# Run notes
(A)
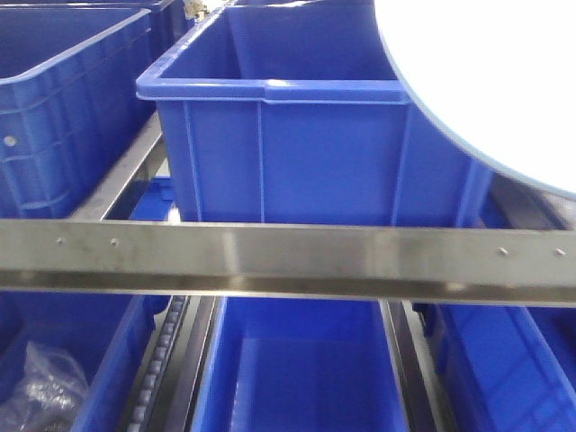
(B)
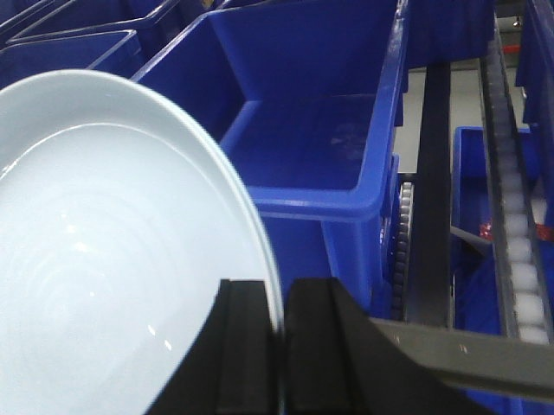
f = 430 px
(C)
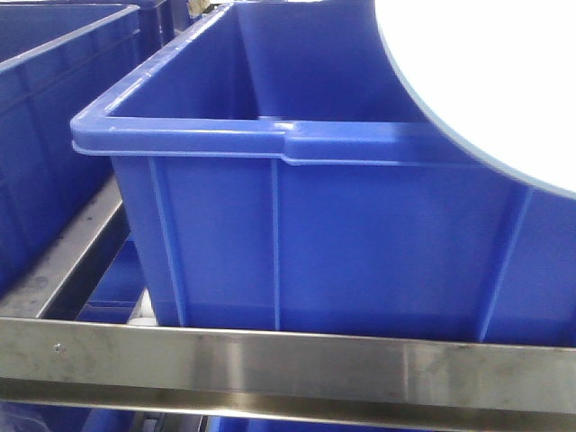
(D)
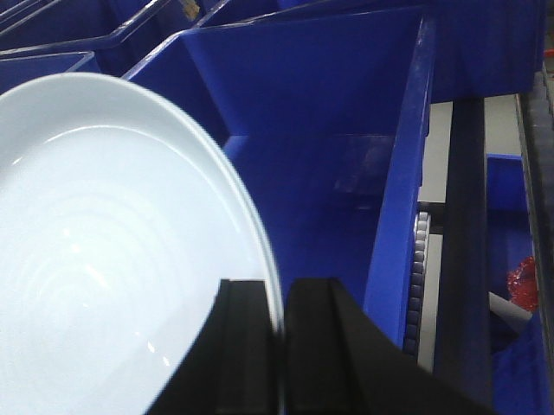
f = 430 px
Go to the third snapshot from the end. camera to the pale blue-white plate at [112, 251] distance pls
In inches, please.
Maybe 6.2 inches.

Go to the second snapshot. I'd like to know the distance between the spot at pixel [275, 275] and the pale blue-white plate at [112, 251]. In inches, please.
3.0 inches or so.

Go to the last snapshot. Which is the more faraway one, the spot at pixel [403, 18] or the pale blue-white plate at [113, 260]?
It's the spot at pixel [403, 18].

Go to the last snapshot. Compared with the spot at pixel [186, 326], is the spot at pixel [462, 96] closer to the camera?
No

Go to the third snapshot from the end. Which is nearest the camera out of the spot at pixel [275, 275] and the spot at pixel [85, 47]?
The nearer one is the spot at pixel [275, 275].

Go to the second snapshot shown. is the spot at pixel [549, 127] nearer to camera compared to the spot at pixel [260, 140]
Yes

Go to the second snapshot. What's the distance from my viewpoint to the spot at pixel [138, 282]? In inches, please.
6.1 inches or so.

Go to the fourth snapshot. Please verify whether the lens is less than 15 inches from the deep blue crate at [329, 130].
No

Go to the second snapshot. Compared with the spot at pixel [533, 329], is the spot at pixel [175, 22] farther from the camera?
Yes

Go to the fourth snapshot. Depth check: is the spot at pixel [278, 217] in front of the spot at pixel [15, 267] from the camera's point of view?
No

